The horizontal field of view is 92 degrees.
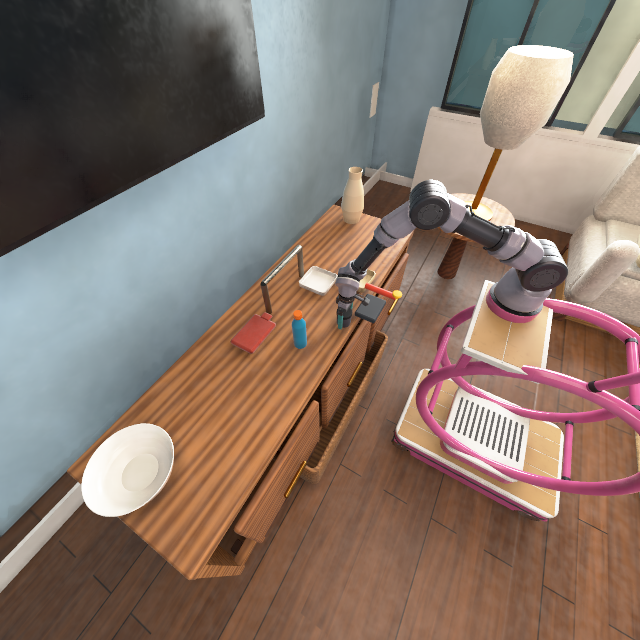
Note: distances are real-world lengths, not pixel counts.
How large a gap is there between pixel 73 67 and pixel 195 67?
0.459 metres

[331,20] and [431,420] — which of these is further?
[331,20]

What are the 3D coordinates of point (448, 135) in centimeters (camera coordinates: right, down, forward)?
(126.8, -182.1, 302.8)

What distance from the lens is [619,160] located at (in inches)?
100.08

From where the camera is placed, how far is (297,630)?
4.307 feet

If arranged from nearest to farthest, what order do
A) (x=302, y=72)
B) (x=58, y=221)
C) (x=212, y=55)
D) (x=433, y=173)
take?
(x=58, y=221)
(x=212, y=55)
(x=302, y=72)
(x=433, y=173)

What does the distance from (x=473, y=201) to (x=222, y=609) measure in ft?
8.987

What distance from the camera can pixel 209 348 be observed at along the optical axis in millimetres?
1290

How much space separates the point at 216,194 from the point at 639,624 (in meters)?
2.950

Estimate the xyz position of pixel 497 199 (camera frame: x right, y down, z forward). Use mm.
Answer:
(1851, -1256, 3198)

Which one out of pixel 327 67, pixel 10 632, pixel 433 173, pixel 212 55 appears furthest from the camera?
pixel 433 173

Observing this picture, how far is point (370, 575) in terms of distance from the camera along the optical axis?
1.426 meters

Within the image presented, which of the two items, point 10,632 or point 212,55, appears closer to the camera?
point 212,55

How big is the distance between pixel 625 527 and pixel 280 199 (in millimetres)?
2906

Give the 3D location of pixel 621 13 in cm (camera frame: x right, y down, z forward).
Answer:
(208.9, -212.4, 212.5)

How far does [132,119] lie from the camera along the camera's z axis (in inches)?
41.96

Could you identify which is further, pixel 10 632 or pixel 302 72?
pixel 302 72

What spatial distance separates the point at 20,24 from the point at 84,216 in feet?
2.176

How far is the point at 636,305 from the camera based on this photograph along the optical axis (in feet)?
6.629

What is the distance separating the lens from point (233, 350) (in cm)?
128.3

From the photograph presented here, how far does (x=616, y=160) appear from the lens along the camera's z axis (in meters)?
2.551

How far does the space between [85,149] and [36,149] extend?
13.2cm

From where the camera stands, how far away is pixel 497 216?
7.383 ft
